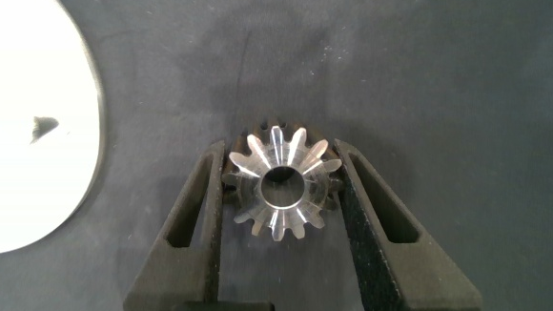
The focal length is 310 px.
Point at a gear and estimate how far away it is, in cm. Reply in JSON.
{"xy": [280, 180], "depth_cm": 11.3}
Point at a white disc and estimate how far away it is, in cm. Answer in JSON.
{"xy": [15, 190], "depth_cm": 13.4}
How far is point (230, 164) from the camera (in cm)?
11.2
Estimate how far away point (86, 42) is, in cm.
12.1
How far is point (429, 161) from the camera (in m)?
0.130
